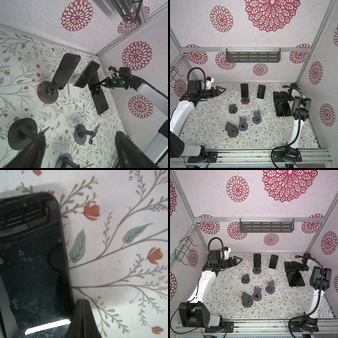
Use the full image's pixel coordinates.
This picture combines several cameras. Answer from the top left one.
The black phone @ <64, 71> is positioned to the gripper's left.
The approach depth from the fingertips to the black phone @ <64, 71> is about 23.5 centimetres.
